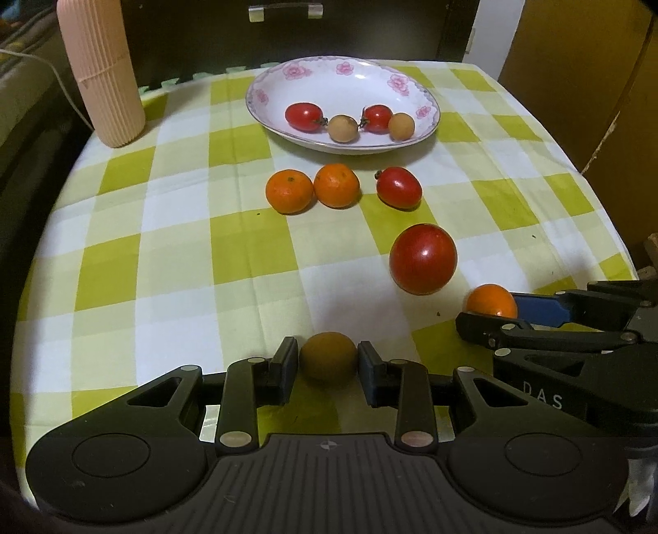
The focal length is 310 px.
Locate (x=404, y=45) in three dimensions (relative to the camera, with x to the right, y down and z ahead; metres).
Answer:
(0.107, -0.327, 0.332)

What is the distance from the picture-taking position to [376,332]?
17.7 centimetres

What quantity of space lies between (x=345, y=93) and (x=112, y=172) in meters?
0.250

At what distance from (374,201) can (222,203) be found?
11.4cm

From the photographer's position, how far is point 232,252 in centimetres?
19.5

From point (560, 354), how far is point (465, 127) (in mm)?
288

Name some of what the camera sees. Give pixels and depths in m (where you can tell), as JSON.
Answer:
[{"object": "tall ribbed pink container", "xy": [100, 70]}, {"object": "small brown round fruit", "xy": [329, 356], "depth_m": 0.140}, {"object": "big tomato", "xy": [423, 259], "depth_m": 0.165}, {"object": "handle", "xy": [256, 14]}, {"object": "small tomato", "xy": [398, 188], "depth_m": 0.208}, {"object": "floral white plate", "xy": [341, 68], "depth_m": 0.290}]

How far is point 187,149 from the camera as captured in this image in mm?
242

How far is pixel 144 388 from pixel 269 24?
0.404 metres

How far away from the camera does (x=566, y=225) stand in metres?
0.234

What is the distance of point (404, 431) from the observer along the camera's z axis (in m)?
0.064

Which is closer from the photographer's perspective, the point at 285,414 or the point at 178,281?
the point at 285,414

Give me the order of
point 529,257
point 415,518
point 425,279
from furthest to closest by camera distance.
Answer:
point 529,257
point 425,279
point 415,518

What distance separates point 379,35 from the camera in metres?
0.316

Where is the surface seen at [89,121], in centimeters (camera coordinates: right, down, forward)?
(-29.1, -19.1, 25.2)

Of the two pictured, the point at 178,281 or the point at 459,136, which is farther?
the point at 459,136

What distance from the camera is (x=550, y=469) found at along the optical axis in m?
0.041

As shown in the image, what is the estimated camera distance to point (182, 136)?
25.1cm
